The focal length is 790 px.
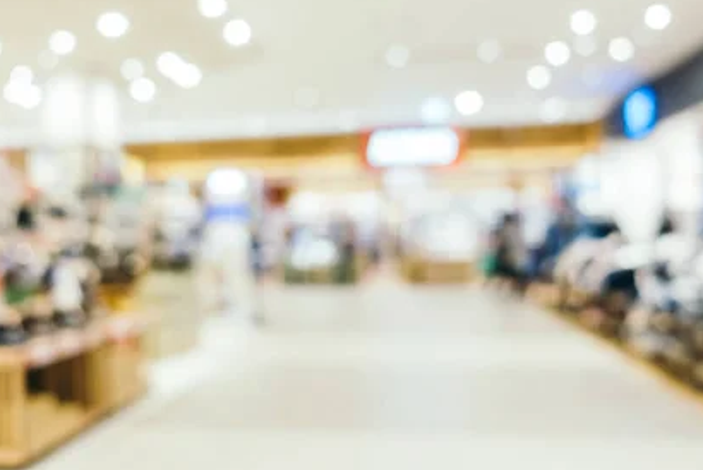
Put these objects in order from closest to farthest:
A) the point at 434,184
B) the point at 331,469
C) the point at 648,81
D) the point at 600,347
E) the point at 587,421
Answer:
the point at 331,469 < the point at 587,421 < the point at 600,347 < the point at 648,81 < the point at 434,184

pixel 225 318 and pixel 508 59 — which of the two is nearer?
pixel 508 59

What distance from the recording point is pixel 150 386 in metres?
6.49

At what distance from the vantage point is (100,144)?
8.53 metres

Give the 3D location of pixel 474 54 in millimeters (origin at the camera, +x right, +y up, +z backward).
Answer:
(1404, 2084, -9122)

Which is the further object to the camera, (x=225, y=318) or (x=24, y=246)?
(x=225, y=318)

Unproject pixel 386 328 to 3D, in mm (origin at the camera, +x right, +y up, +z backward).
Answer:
(456, -1234, -10493)

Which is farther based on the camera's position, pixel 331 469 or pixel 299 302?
pixel 299 302

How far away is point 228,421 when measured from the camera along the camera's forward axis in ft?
18.0

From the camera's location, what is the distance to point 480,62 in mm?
9644

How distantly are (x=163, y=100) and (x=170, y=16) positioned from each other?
5052 mm

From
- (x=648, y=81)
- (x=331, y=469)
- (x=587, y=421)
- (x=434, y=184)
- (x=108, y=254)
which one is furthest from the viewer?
(x=434, y=184)

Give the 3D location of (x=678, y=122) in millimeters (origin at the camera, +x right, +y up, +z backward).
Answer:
(4139, 1434, -10306)

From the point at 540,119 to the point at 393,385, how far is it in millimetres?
9907

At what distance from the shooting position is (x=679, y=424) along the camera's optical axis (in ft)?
18.0

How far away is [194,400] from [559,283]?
26.1ft

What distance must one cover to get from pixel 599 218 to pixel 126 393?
8704mm

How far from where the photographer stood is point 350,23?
7.54 meters

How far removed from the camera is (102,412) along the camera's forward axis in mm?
5524

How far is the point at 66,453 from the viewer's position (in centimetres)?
475

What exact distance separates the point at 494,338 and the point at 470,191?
1288 cm

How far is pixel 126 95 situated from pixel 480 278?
11908 millimetres

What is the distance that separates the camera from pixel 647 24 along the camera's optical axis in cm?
801
